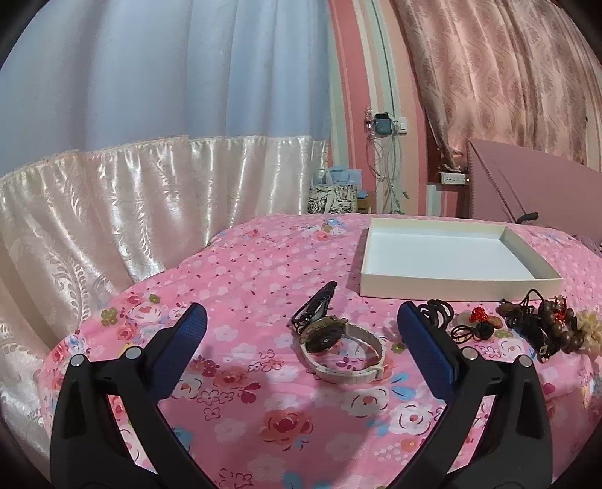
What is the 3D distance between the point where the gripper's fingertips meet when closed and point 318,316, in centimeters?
8.6

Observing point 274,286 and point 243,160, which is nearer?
point 274,286

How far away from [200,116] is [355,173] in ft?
3.114

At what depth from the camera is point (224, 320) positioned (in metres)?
0.251

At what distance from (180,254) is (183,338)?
40.1 cm

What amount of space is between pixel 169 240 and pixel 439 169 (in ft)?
4.110

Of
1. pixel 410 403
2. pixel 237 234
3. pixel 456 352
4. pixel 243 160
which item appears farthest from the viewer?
pixel 243 160

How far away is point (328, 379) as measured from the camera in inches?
6.60

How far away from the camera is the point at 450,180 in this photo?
40.05 inches

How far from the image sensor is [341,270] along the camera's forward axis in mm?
352

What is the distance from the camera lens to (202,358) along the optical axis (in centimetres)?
19.7

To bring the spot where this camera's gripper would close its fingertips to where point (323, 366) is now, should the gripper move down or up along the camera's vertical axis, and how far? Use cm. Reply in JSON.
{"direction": "down", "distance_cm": 6.9}

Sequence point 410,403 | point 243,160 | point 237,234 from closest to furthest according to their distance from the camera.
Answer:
point 410,403, point 237,234, point 243,160

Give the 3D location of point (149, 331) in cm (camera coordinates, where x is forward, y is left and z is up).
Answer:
(22.6, 18.5, -11.3)

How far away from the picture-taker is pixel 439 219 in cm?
52.2

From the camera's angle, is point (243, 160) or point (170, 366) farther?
point (243, 160)

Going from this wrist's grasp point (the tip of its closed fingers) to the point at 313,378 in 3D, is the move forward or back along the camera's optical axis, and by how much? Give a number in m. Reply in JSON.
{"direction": "forward", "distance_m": 0.044}

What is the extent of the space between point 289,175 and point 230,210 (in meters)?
0.241

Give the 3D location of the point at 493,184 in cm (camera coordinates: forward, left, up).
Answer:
(85.9, -98.3, 28.1)

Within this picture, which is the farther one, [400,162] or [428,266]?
[400,162]

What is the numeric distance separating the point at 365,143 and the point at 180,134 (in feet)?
3.408

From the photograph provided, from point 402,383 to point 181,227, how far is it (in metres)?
0.440

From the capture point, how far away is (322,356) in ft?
0.651

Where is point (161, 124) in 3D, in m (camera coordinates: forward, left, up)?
(0.311, 0.237, 0.196)

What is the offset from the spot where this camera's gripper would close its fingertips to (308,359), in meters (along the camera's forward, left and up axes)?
(0.049, -0.007, -0.068)

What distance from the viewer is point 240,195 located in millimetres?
615

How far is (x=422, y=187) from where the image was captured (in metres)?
1.121
